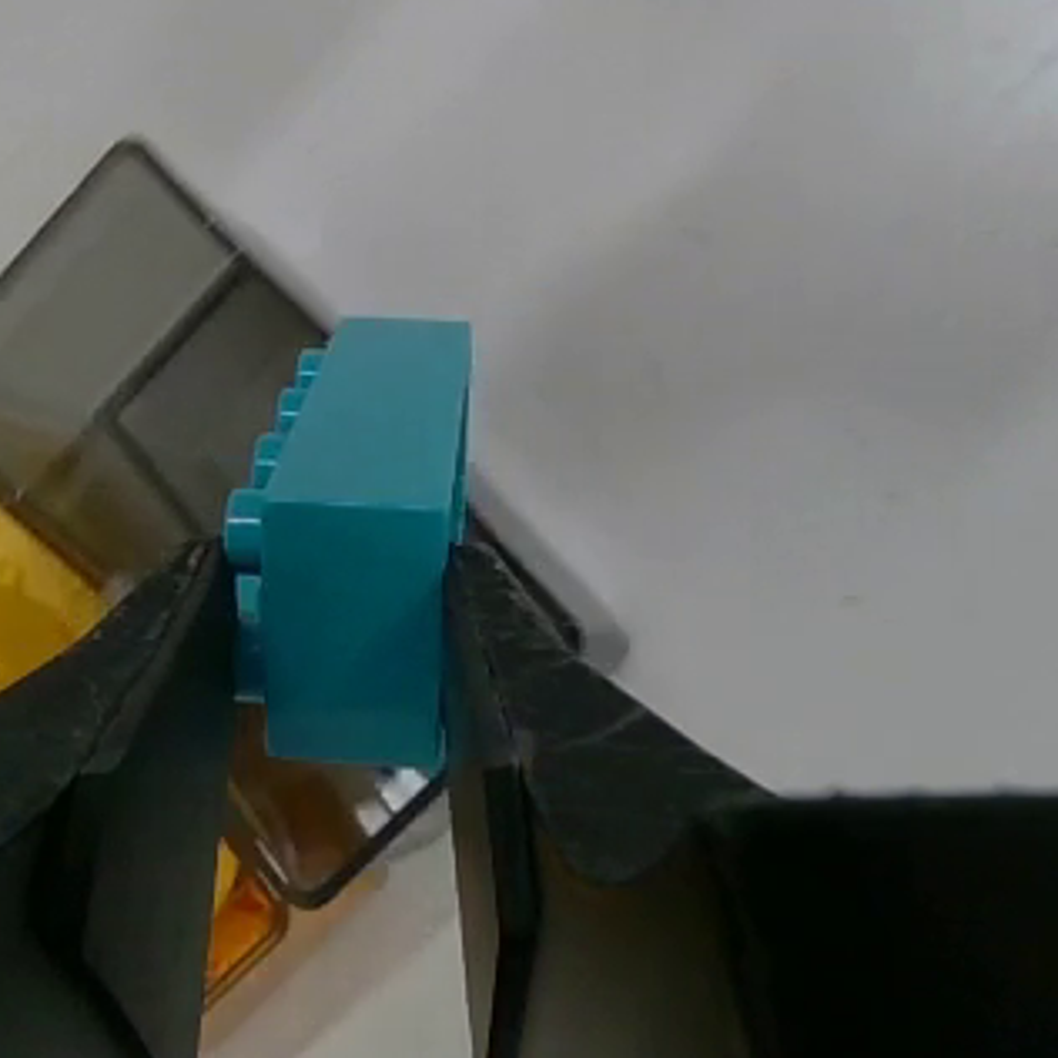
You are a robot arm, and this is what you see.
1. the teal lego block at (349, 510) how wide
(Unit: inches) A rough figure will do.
roughly 1 inch
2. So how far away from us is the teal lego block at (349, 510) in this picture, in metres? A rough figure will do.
roughly 0.13 metres
